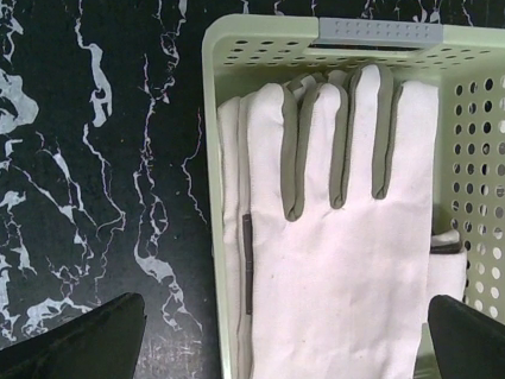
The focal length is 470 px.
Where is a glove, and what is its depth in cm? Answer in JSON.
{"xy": [340, 212], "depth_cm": 32.9}
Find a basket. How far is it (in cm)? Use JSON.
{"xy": [475, 63], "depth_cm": 32.1}
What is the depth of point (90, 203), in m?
0.317
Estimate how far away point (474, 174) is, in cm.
34.7
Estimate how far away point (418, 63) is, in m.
0.324
